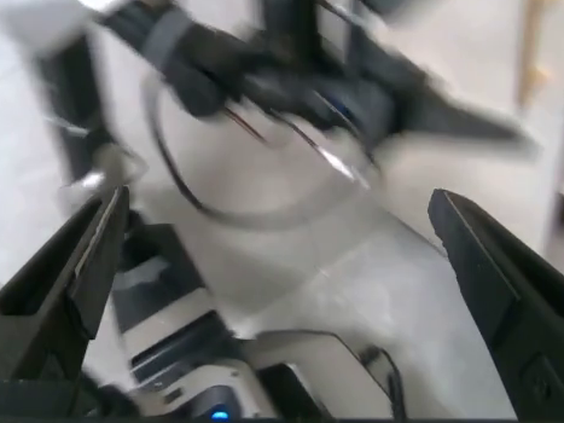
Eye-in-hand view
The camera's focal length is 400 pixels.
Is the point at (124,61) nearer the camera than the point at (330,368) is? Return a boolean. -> true
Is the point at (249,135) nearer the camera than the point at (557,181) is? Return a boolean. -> false
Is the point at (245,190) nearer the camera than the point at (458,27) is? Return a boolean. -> false
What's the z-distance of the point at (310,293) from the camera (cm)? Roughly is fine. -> 110 centimetres
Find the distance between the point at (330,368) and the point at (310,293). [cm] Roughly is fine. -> 24 centimetres
